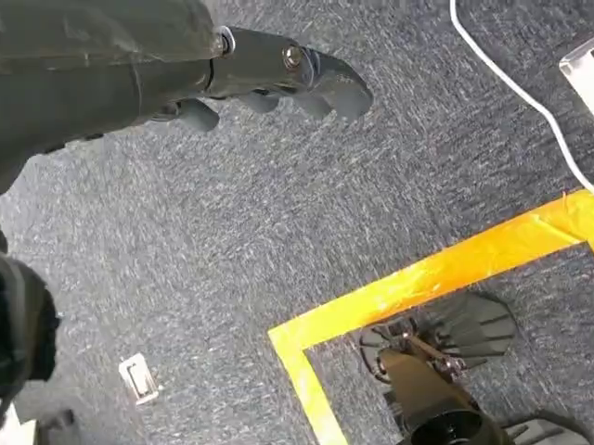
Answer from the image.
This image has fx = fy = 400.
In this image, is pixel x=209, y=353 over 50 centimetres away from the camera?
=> yes
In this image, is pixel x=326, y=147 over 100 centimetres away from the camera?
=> no
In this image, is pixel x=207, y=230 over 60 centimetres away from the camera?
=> yes
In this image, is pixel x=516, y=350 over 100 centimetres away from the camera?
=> no
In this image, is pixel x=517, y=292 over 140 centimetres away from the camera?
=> no
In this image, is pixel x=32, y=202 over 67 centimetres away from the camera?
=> yes
